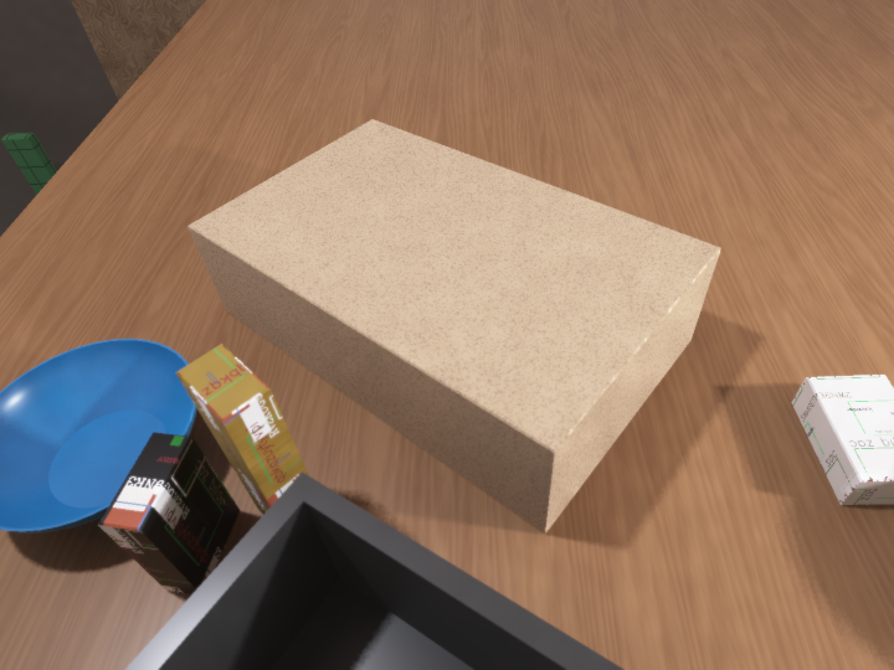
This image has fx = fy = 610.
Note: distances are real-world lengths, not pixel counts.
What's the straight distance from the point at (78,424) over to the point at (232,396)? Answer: approximately 19 cm
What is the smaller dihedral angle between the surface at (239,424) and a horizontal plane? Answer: approximately 90°
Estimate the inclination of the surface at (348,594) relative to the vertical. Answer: approximately 90°
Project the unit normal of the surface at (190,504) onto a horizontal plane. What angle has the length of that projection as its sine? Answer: approximately 90°
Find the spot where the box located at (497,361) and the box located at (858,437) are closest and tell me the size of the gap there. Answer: approximately 6 cm
